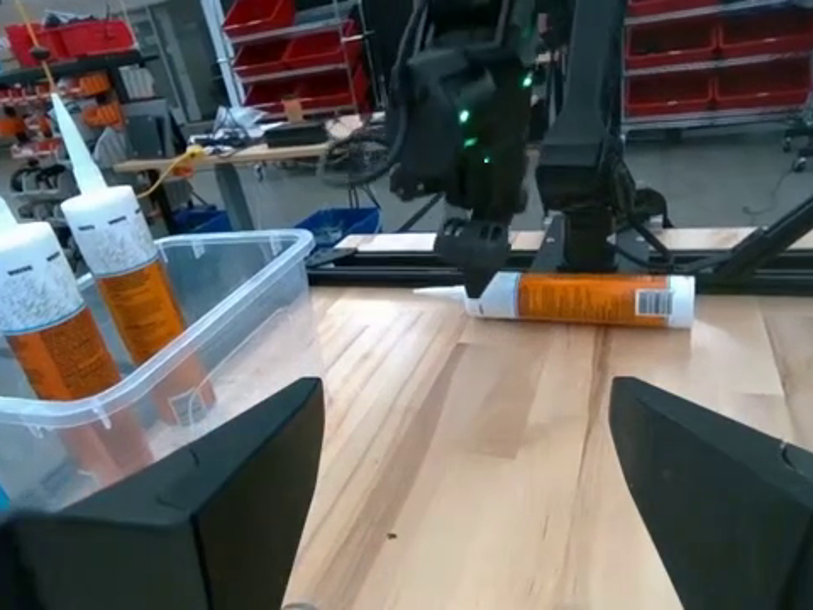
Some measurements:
Prompt: Horizontal alignment with the bin at x=259, y=339 requires moving which way, left or right?
Response: left

Prompt: Horizontal alignment with the orange sealant tube at x=102, y=212 requires moving which way, left or right?
Response: left

Prompt: if the hand moves 60 cm straight ahead, does it still fall short of the bin at x=259, y=339
Response: No

Prompt: How far into the scene is the orange sealant tube at x=102, y=212, counting from the camera (cm)? Number only.
Response: 37.9

